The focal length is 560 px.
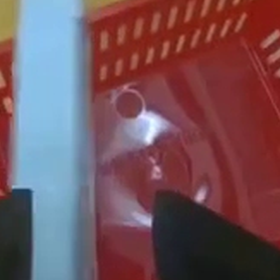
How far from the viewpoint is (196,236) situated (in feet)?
0.287

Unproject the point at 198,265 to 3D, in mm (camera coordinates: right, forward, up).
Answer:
(8, 86, -18)

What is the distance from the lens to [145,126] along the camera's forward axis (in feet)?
0.787

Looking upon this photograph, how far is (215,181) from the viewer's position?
24.1 cm

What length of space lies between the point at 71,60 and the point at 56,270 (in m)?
0.045

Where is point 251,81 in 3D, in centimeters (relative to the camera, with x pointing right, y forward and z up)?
(4.7, 25.4, 2.6)

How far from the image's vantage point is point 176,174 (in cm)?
23.8

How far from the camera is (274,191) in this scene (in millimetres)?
244

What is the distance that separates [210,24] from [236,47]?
0.025 m

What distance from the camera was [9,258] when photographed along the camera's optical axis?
7.5cm

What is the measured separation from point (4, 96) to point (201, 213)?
131 mm

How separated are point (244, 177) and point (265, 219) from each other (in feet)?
0.060

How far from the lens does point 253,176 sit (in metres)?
0.245

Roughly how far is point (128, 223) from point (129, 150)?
0.100 ft

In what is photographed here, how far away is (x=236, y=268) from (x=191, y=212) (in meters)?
0.021

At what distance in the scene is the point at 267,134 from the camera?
0.819 ft

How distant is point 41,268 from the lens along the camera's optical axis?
10.1cm

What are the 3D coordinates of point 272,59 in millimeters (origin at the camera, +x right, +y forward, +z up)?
(55, 250, 35)
